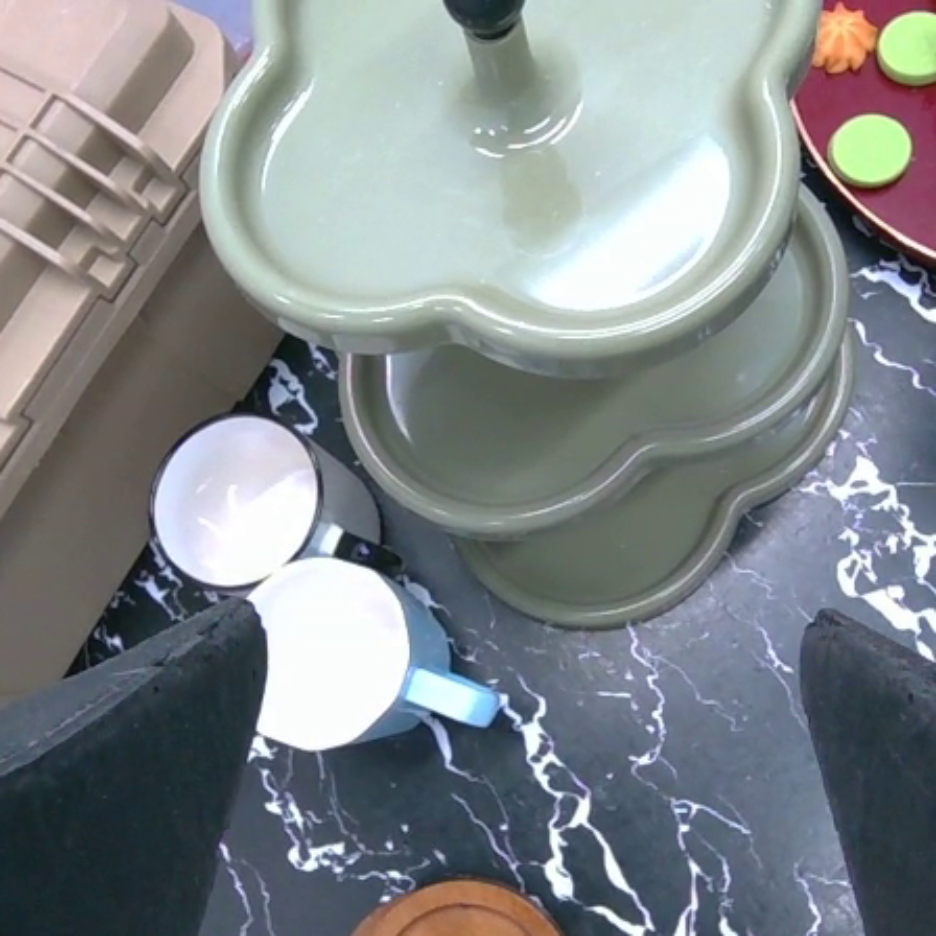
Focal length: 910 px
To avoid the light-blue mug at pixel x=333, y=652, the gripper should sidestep right.
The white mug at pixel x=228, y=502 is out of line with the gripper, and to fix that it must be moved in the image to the right.
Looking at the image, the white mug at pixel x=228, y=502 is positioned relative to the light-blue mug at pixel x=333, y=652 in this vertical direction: up.
